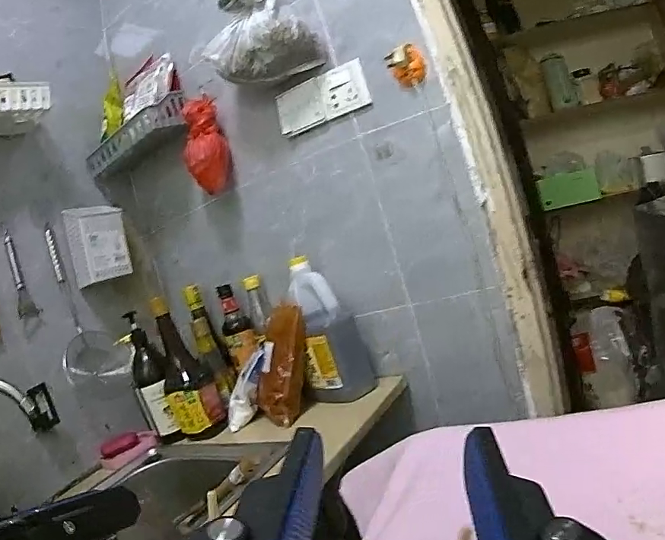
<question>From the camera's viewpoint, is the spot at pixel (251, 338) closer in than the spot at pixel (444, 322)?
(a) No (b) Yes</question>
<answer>(a)</answer>
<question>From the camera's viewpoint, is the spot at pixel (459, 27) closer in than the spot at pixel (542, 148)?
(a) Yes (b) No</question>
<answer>(a)</answer>
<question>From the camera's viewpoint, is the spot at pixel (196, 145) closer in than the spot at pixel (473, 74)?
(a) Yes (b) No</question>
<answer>(b)</answer>
